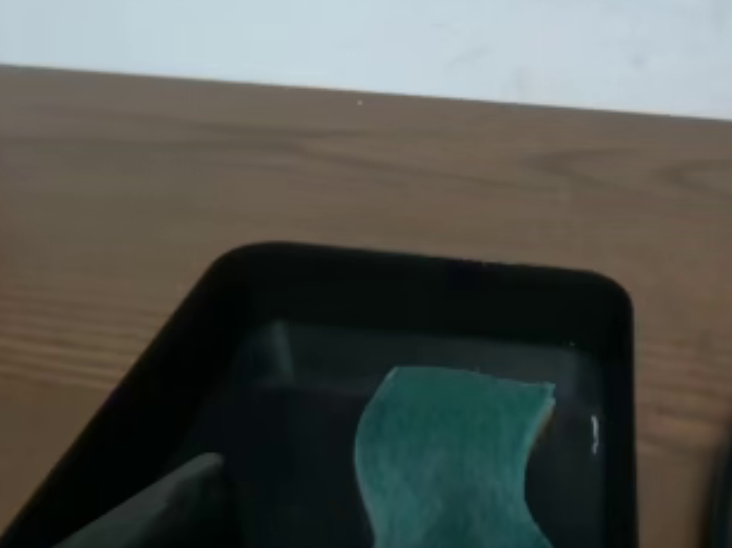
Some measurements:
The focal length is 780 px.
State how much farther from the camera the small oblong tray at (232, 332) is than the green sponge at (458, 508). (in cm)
roughly 12 cm
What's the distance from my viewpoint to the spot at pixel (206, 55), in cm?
roughly 65 cm
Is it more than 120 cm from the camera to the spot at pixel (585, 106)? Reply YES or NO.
NO
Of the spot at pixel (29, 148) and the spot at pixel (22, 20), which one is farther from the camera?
the spot at pixel (22, 20)
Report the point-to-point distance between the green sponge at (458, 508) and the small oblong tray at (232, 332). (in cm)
roughly 16 cm
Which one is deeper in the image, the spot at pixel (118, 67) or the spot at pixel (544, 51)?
the spot at pixel (118, 67)
